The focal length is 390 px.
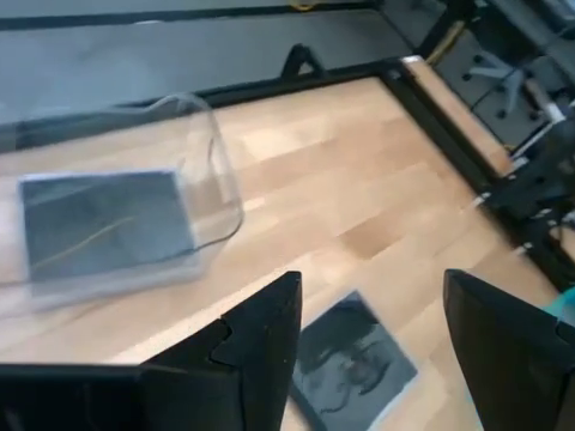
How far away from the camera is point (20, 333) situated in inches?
13.65

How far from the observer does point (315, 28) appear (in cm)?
237.4

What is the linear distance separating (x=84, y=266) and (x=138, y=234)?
0.059 meters

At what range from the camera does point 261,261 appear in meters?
0.456

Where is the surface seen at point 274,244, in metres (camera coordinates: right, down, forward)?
(-0.014, 0.036, 0.474)

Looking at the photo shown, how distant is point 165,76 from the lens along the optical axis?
175.2cm

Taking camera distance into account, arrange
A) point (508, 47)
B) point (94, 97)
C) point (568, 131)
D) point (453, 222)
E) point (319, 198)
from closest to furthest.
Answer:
point (568, 131)
point (319, 198)
point (453, 222)
point (508, 47)
point (94, 97)

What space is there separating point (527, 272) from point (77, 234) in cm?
64.4

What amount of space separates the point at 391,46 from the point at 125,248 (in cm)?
262.7

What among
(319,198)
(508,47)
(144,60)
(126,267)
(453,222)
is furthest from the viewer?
(144,60)

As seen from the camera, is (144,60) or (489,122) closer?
(144,60)

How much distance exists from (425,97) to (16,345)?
728mm

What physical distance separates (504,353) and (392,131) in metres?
0.646

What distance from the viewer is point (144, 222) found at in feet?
1.427

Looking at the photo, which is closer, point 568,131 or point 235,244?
point 568,131

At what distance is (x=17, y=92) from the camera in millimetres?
1467

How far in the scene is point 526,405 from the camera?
0.204ft

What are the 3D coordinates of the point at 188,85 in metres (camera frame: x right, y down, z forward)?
(-0.430, -0.572, 1.760)

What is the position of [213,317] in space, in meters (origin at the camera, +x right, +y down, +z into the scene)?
(-0.075, 0.105, 0.406)

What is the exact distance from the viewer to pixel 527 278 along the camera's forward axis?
59.7cm

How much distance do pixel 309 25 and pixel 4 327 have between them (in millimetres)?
2410

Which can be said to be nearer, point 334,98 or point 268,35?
point 334,98

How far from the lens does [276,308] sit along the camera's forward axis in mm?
80
